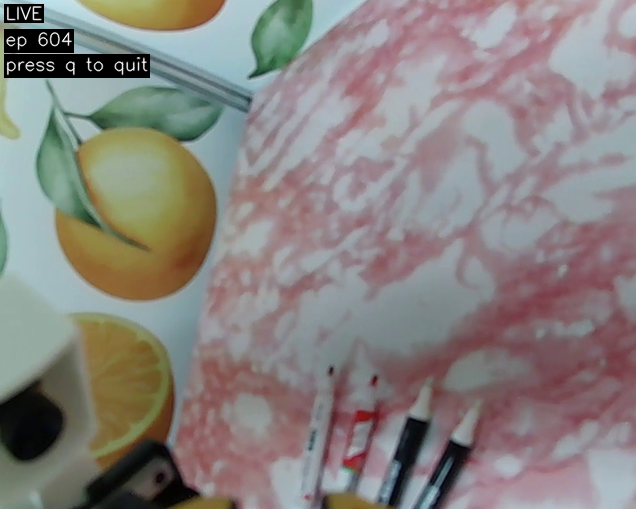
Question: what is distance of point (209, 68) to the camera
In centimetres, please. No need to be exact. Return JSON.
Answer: {"value_cm": 83}

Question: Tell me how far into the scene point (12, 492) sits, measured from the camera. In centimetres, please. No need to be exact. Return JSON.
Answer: {"value_cm": 10}

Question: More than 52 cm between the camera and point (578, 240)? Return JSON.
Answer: {"value": false}

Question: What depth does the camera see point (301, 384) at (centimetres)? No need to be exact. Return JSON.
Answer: {"value_cm": 46}

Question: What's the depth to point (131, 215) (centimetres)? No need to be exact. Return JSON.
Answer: {"value_cm": 78}

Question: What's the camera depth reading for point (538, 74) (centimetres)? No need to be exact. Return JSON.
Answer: {"value_cm": 32}

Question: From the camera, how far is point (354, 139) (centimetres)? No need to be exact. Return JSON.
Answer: {"value_cm": 52}

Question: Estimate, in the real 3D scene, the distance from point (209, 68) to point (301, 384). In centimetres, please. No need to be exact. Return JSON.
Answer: {"value_cm": 59}

